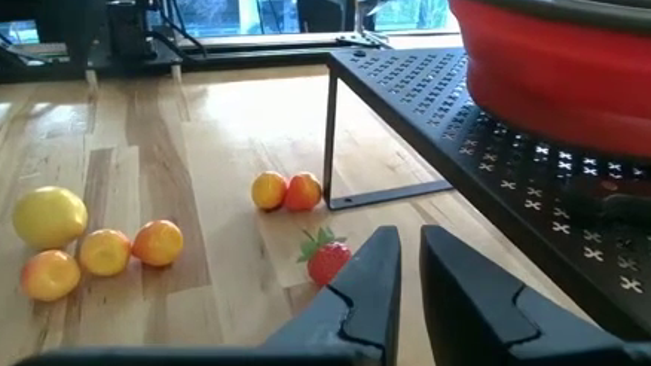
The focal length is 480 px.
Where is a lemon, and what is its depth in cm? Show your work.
Location: (49, 219)
Edges: (35, 189), (63, 245)
Apparent size = sqrt((63 - 35)^2 + (245 - 189)^2) = 63 px
Real size: about 4.5 cm
Distance from the camera = focal length * real size / apparent size = 480 * 4.5 / 63 = 34.3 cm
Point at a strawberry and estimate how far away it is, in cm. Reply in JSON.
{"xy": [326, 253], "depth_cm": 32.4}
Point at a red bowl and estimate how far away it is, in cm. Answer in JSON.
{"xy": [623, 90], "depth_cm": 18.8}
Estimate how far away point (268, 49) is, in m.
0.791
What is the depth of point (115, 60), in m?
0.659
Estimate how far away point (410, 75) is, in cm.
32.2
